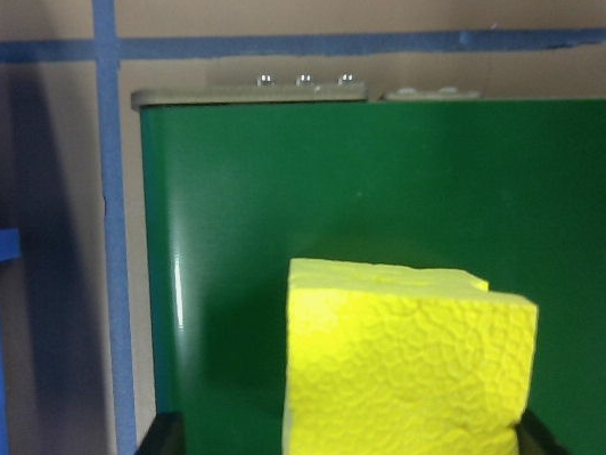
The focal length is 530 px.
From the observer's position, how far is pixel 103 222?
0.249 meters

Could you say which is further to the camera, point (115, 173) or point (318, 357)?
point (115, 173)

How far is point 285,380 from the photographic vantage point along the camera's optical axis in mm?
180

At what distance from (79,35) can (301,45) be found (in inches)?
4.03

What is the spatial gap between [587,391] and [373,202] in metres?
0.101

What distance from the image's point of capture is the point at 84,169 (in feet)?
0.811

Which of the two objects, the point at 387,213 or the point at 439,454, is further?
the point at 387,213

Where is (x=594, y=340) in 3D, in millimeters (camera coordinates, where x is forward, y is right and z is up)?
(184, 102, -39)

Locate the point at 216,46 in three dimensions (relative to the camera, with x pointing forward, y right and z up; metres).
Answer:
(0.244, -0.040, 0.084)

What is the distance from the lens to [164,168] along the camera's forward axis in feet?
0.585

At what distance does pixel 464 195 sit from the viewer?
180 mm

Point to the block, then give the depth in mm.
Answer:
(403, 392), 130 mm

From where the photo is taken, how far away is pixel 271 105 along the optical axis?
17.6 cm

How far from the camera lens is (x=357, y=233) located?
0.591 feet

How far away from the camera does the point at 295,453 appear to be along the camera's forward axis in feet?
0.437

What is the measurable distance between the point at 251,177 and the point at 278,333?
5.5 cm

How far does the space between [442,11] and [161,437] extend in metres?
0.214

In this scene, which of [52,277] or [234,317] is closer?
[234,317]
